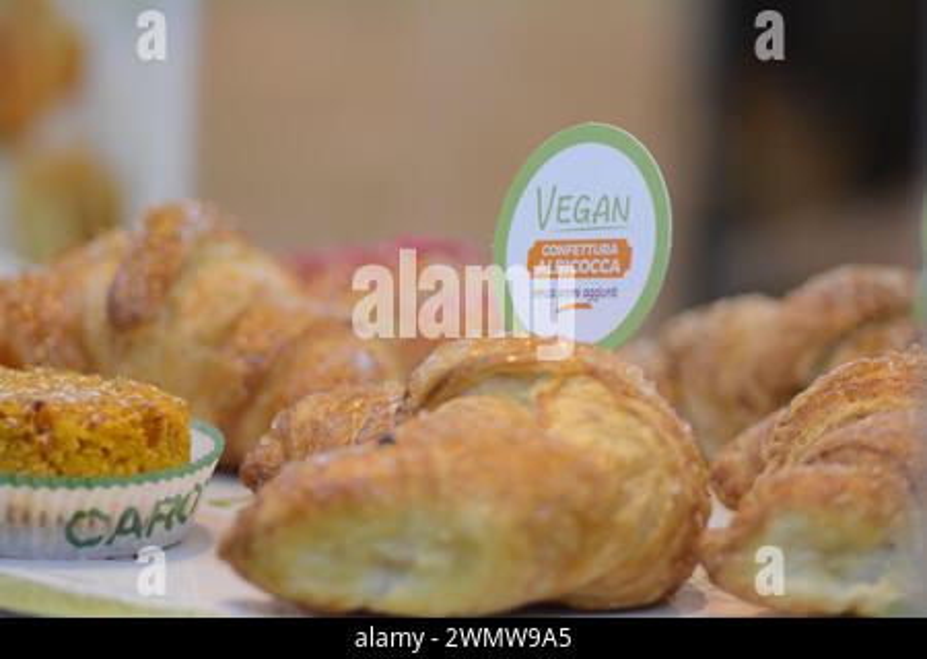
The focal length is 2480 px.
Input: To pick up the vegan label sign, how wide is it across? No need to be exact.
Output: 5 cm.
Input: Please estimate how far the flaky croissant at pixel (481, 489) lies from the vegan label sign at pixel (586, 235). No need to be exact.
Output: 10 cm.
